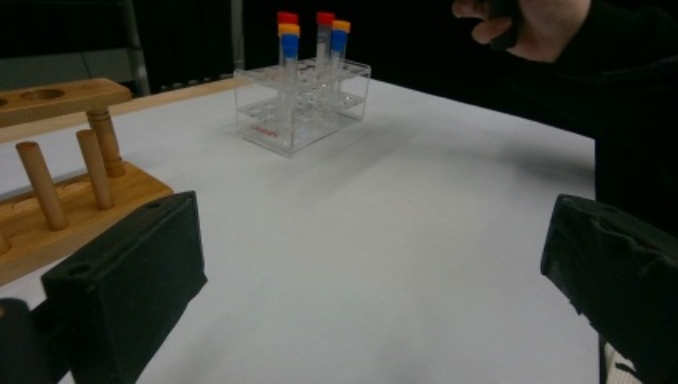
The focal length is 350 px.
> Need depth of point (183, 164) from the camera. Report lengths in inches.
Maybe 13.2 inches.
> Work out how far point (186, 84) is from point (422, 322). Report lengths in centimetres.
261.2 centimetres or so.
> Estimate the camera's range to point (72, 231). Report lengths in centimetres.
Its depth is about 22.1 centimetres.
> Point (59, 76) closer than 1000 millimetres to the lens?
No.
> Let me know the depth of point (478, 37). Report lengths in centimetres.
34.3 centimetres, roughly.
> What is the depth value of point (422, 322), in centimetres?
Around 20.7 centimetres.
